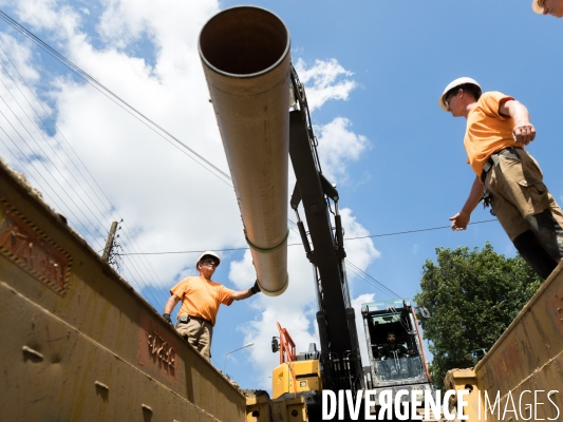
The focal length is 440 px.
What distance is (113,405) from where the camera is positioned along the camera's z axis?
6.01ft

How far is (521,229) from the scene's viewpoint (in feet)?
8.96

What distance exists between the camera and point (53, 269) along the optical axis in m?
1.56

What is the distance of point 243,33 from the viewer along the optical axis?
7.53ft

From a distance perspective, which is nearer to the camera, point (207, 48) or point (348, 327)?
point (207, 48)

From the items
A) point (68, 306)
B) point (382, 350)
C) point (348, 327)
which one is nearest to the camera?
point (68, 306)

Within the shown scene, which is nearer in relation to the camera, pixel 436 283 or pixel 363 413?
pixel 363 413

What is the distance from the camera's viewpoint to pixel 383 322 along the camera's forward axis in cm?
866

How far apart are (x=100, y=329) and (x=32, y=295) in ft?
1.39

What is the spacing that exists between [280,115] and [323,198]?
3.43 meters

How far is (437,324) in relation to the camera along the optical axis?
20.5 meters

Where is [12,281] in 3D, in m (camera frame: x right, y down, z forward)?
(-0.85, 0.22, 1.38)

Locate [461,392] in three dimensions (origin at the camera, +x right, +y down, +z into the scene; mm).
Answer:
(1284, 1302, 3136)

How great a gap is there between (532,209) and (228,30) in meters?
1.91

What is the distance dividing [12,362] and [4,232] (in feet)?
1.31

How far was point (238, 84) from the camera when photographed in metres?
2.00

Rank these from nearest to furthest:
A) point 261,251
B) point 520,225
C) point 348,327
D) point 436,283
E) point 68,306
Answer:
point 68,306 < point 520,225 < point 261,251 < point 348,327 < point 436,283

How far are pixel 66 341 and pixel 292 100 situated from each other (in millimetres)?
3553

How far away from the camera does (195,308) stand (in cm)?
450

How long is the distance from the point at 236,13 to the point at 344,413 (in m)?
5.63

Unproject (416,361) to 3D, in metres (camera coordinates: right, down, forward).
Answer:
(2.34, 2.61, 7.60)

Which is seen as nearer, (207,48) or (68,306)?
(68,306)

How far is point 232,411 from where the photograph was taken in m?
3.47
